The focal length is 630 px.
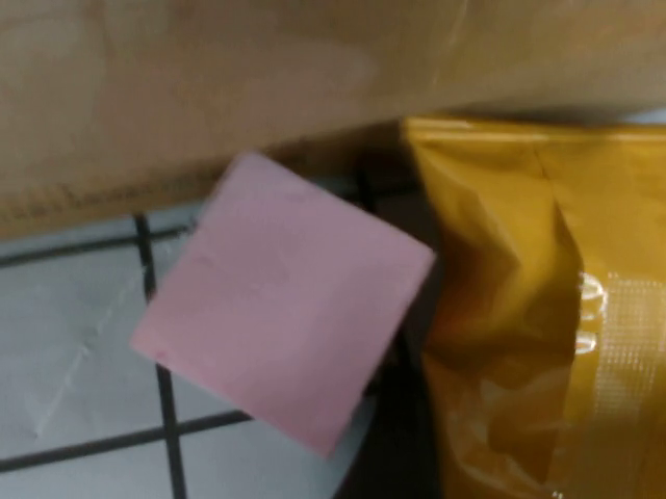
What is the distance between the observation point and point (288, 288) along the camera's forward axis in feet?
0.328

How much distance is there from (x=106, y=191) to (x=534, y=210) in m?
0.079

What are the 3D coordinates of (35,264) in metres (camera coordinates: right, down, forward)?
(-0.063, 0.001, 0.136)

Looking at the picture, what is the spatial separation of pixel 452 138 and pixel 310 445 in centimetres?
5.5

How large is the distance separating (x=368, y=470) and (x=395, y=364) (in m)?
0.055

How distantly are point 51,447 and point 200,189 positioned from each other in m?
0.059

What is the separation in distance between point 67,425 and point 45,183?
49 mm

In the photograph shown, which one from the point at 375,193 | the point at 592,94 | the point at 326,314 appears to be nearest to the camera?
the point at 326,314

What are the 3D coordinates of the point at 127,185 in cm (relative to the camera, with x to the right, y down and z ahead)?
(-3.9, -1.4, 12.2)

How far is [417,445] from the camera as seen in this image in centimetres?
8.4

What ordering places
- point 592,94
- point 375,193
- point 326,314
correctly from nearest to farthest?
1. point 326,314
2. point 592,94
3. point 375,193

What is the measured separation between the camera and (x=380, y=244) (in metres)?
0.102

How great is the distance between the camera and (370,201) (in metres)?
0.144

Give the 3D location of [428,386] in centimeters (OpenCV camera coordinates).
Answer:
(1.7, 2.2, 11.0)

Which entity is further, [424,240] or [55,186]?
[424,240]

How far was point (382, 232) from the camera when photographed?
0.337 ft

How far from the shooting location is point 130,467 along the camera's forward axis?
125 millimetres

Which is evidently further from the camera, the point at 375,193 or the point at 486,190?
the point at 375,193

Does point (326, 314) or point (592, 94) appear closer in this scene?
point (326, 314)

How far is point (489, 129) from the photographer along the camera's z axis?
0.107m

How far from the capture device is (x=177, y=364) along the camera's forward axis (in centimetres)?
9.6

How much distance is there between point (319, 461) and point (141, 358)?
0.140 feet

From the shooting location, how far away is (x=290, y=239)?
0.102 meters
